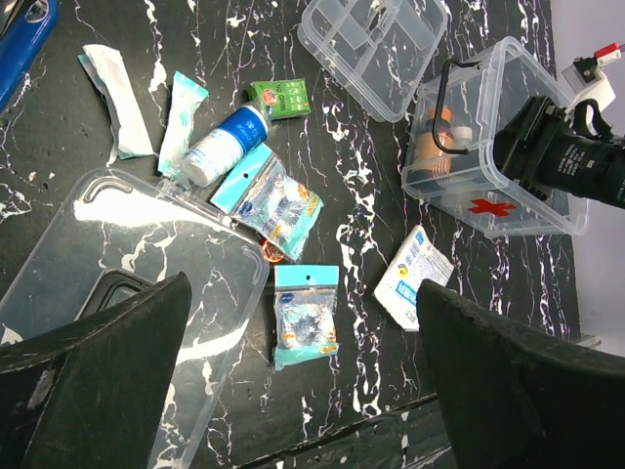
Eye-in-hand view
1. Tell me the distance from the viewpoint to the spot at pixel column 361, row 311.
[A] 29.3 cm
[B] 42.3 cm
[B] 42.3 cm
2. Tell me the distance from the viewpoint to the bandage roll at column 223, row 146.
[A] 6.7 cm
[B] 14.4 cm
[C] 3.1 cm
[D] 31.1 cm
[D] 31.1 cm
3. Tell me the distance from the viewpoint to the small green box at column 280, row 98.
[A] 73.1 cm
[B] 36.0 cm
[B] 36.0 cm
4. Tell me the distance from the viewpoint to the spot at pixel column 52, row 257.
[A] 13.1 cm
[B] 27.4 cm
[B] 27.4 cm
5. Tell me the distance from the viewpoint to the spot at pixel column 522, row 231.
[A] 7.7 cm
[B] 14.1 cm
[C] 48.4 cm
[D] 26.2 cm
[C] 48.4 cm
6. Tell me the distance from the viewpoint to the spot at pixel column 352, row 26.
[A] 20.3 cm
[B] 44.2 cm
[B] 44.2 cm
